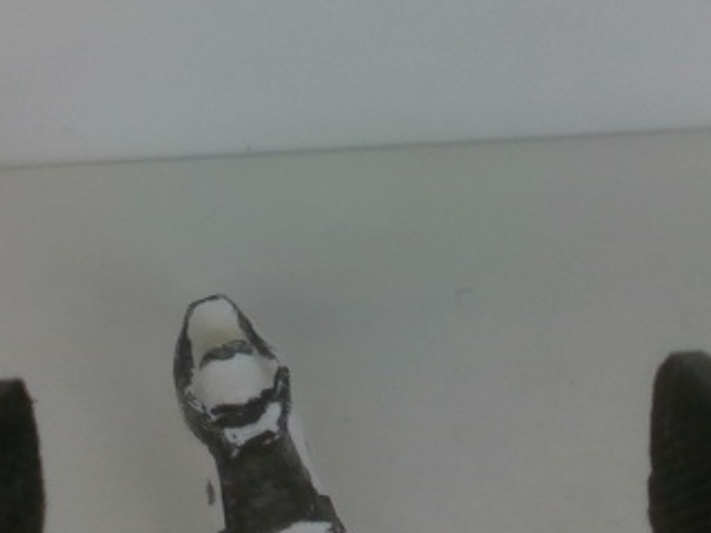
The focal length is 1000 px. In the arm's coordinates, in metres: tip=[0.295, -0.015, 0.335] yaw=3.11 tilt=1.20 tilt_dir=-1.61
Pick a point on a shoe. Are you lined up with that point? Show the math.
Shoe: at (252, 445)
Going straight down, the gripper lands: below the image
Error right in the image ≈ -0.033 m
Error up in the image ≈ 0.169 m
Image right, in the arm's axes = (cos(yaw), sin(yaw)) = (cos(3.11), sin(3.11)) = (-1.000, 0.032)
Image up, in the arm's axes = (-sin(yaw), cos(yaw)) = (-0.032, -1.000)
Move = error right × image right + error up × image up = -0.033 × (-1.000, 0.032) + 0.169 × (-0.032, -1.000) = (0.028, -0.170) m
Target = tip + move = (0.295, -0.015) + (0.028, -0.170) = (0.323, -0.185) m
Distance to move = √(0.028² + (-0.170)²) = 0.172 m
Lined up (within 0.02 m)? 0.172 ≥ 0.02, so no
